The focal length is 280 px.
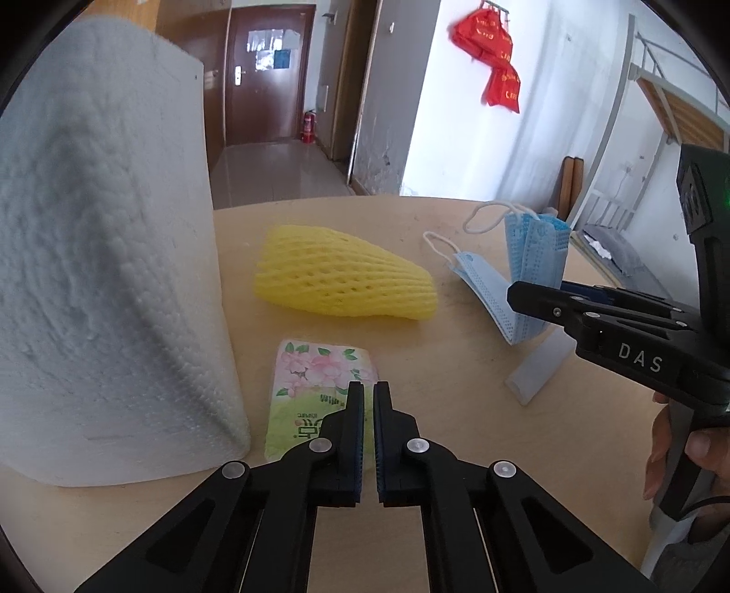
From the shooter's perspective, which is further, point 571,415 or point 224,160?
point 224,160

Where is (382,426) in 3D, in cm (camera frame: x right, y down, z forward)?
(0.5, 3.7, 9.0)

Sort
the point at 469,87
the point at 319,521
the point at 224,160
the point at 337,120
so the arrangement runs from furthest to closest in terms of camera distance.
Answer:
the point at 224,160 > the point at 337,120 > the point at 469,87 > the point at 319,521

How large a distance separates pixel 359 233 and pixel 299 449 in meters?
0.223

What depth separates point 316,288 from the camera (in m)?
0.164

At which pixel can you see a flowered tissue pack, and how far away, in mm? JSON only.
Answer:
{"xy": [315, 387], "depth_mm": 133}

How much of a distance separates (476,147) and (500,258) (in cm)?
146.0

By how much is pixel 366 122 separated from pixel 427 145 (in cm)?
67.4

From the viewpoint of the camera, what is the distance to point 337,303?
0.560ft

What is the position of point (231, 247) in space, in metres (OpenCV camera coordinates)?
(-0.122, -0.064, 0.226)

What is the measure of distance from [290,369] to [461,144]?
160.5 cm

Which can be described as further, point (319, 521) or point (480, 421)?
point (480, 421)

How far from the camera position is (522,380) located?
0.544 ft

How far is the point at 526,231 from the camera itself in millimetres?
145

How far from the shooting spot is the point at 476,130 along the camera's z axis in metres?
1.213

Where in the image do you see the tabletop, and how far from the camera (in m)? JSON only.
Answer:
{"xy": [456, 433], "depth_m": 0.143}

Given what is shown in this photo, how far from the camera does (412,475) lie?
0.070m

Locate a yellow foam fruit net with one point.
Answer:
(342,273)

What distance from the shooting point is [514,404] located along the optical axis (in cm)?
15.9

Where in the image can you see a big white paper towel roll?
(105,255)

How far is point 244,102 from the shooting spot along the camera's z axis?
2.439 m
